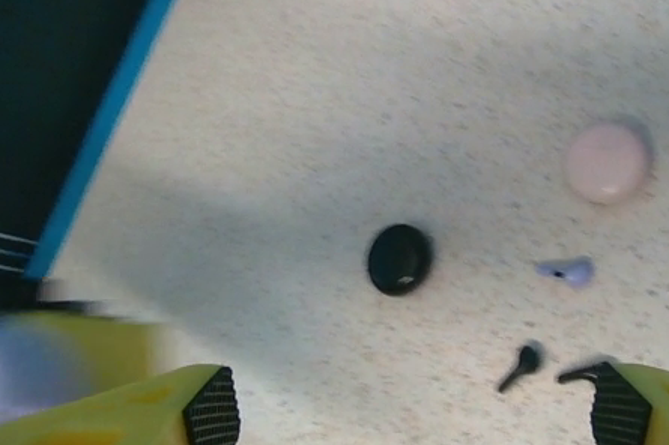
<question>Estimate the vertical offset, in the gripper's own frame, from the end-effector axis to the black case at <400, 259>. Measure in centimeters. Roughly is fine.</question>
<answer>15cm down</answer>
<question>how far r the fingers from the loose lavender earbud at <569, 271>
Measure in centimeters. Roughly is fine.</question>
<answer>roughly 26cm</answer>
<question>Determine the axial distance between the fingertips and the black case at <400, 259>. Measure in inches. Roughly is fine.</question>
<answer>roughly 10in</answer>
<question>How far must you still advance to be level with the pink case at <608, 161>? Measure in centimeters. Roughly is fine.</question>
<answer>roughly 23cm</answer>
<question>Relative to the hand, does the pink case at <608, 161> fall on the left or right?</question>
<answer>right</answer>
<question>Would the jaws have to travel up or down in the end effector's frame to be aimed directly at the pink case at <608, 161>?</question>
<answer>down</answer>
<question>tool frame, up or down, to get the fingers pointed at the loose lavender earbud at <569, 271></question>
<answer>down</answer>
